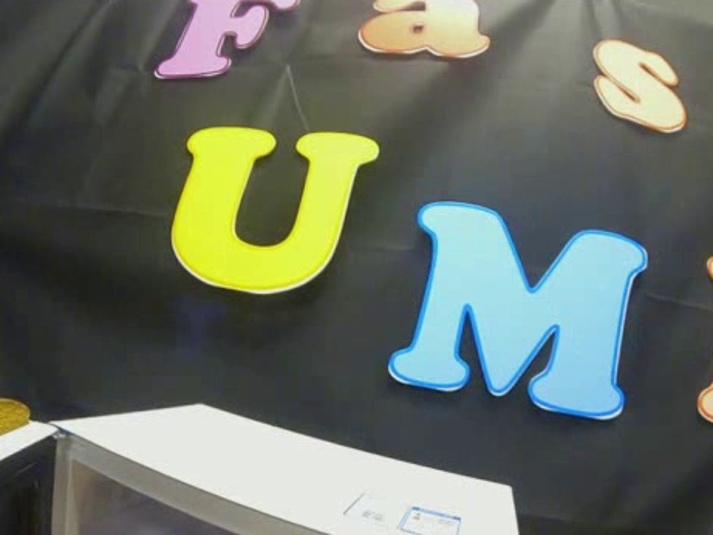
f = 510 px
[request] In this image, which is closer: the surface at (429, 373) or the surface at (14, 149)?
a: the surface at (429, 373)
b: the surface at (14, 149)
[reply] a
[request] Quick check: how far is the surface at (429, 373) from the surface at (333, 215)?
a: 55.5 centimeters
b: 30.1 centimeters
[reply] b
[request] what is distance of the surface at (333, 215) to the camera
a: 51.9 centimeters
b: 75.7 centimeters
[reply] b
